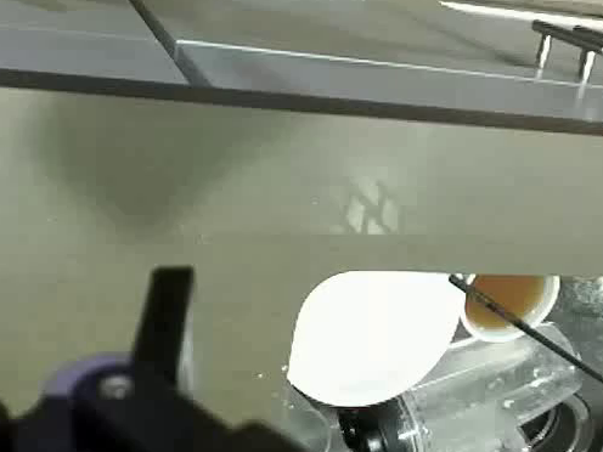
**Say whether the point at (302, 108) is located less than 8 inches from the camera that shot this. Reply YES or NO.**
NO

**What distance separates the point at (458, 173) from the point at (490, 134)? (Unit: inches) A rough figure will do. Answer in a sentence.**
Going straight from the point at (458, 173) to the point at (490, 134) covers 1 inch.

**Judging from the image, how far is the point at (286, 148) from the point at (597, 175)? (Unit: inches) A rough figure will do. Answer in a sentence.**
In the real scene, the point at (286, 148) and the point at (597, 175) are separated by 8 inches, point to point.

**Report the depth value at the point at (286, 148). (Unit: inches) A rough figure will do. Answer in a sentence.**
The estimated depth of the point at (286, 148) from the camera is 19 inches.

**I need to know: is the point at (458, 173) over 10 inches from the camera? Reply YES or NO.**
YES

**Between the point at (225, 60) and the point at (302, 108), how far is it? (Unit: inches) A rough figure will do. Answer in a sentence.**
The segment joining the point at (302, 108) and the point at (225, 60) has a length of 3 inches.

